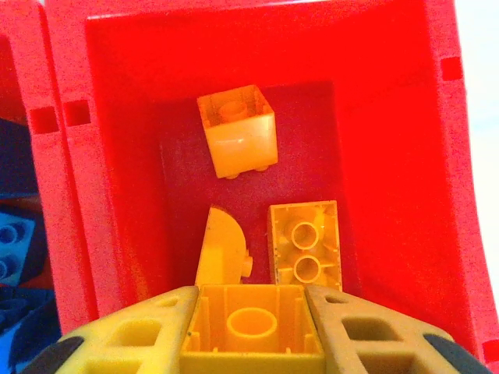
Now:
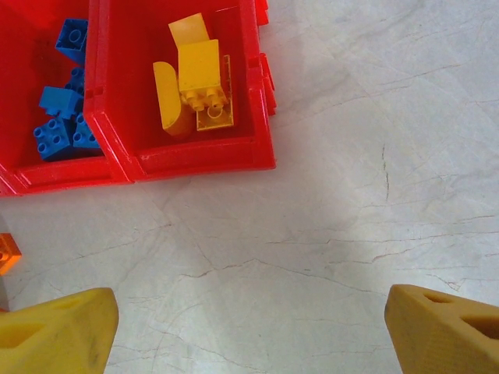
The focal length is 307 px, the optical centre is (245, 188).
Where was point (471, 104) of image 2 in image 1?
out of view
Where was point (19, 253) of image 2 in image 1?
out of view
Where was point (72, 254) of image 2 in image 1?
out of view
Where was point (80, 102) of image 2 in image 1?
out of view
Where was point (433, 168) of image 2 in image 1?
out of view
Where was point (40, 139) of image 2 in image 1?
out of view
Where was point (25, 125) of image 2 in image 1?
out of view
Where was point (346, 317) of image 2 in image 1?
out of view
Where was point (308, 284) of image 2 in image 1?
out of view
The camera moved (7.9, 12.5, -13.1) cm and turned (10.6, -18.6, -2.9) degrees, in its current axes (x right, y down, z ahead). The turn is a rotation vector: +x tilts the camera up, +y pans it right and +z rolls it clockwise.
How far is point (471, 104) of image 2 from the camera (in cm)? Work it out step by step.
In image 1: out of view, so can't triangulate
Depth by eye: about 23.0 cm
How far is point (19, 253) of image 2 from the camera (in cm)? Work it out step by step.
In image 1: out of view, so can't triangulate
Depth by eye: about 31.0 cm
